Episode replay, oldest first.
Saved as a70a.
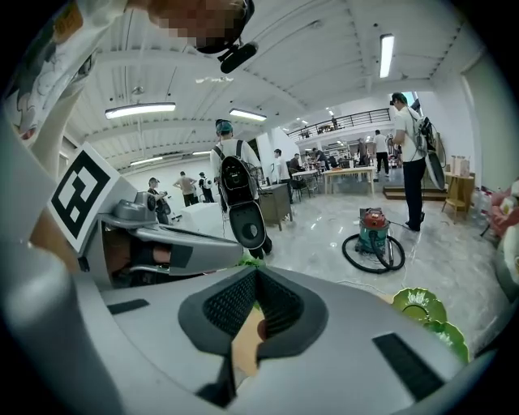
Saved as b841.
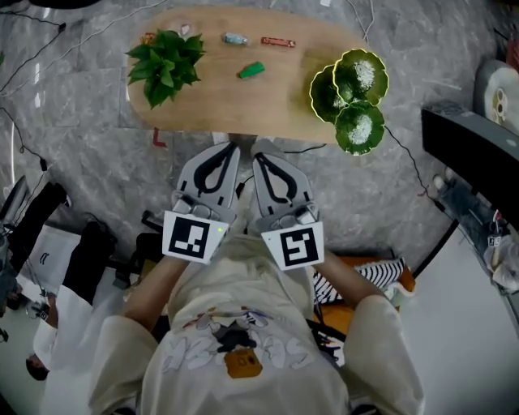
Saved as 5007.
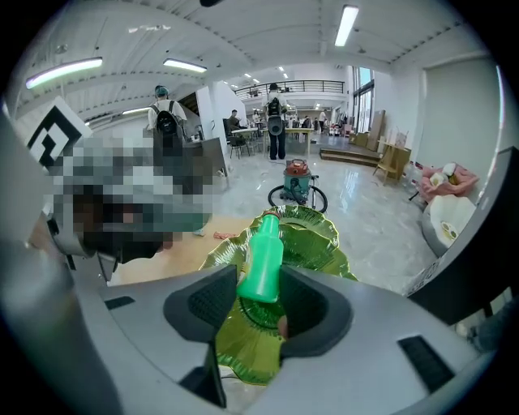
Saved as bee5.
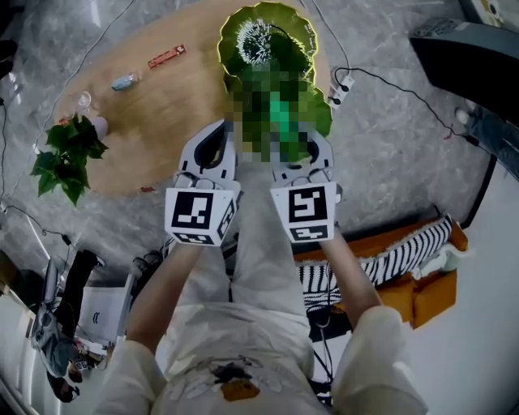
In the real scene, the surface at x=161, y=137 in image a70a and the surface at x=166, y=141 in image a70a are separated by 0.39 metres, point to point.
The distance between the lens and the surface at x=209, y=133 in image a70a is 3.50 metres.
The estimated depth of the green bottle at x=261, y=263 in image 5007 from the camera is 0.10 metres.
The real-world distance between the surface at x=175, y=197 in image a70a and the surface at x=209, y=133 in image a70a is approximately 3.09 metres.
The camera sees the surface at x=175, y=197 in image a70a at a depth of 4.70 metres.
